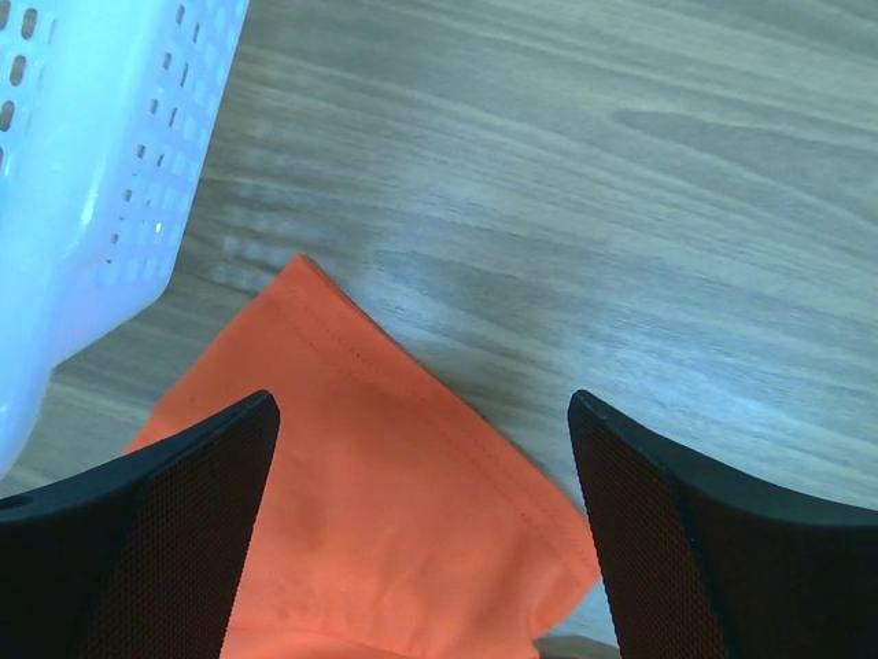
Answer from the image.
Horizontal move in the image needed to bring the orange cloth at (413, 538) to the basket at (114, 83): left.
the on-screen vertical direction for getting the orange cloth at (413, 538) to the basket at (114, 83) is up
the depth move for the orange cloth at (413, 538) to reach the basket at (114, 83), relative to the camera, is closer
